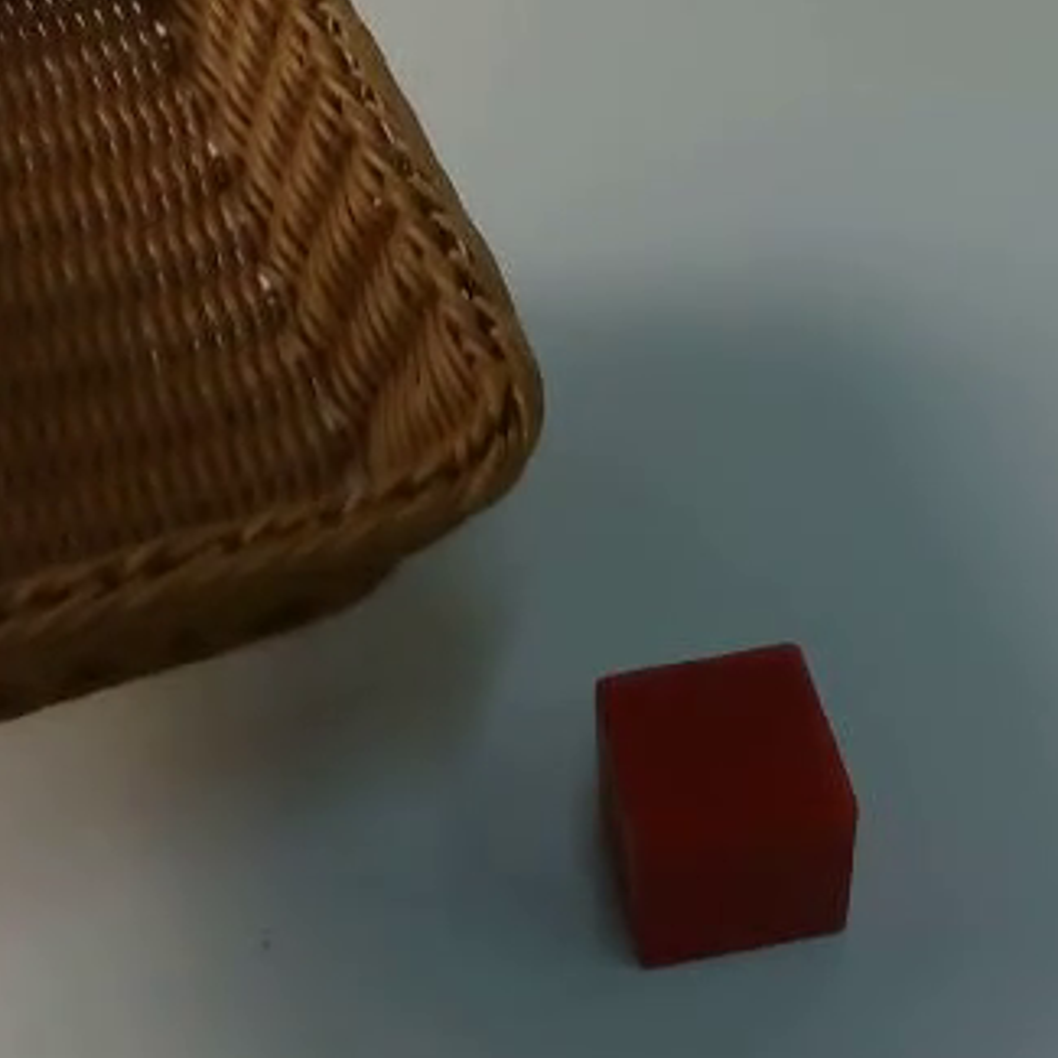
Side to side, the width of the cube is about 55 mm.
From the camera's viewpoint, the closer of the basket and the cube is the cube.
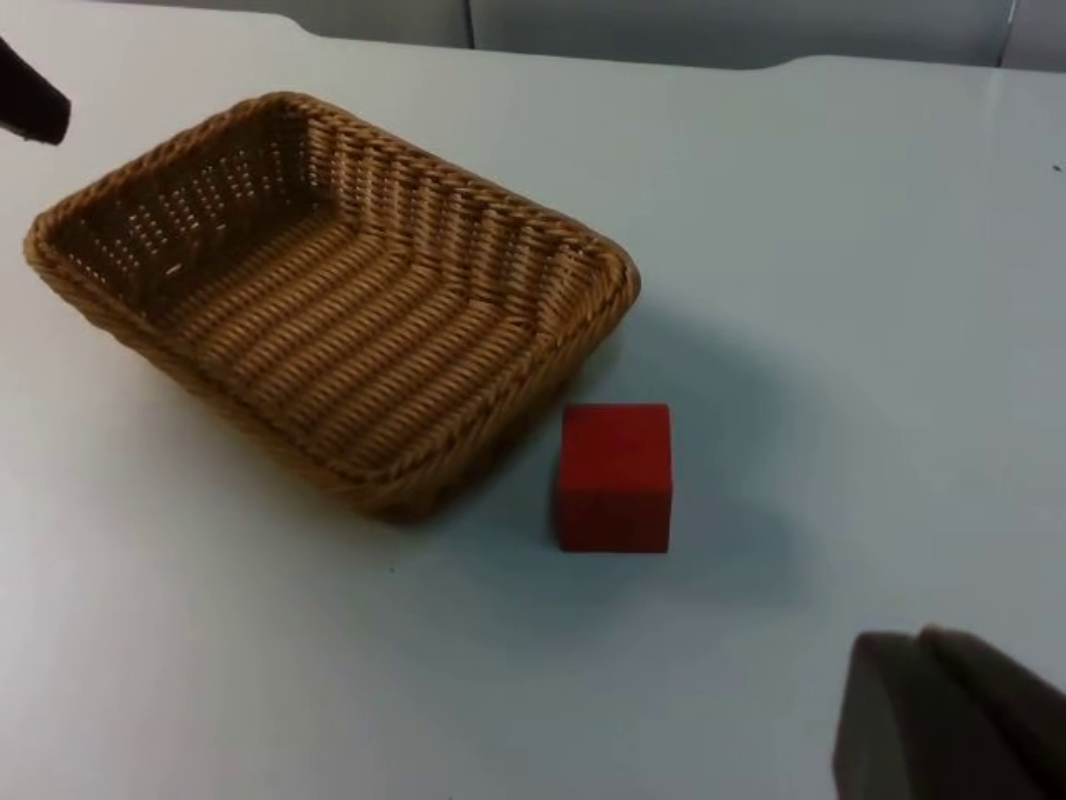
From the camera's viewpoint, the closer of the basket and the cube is the cube.
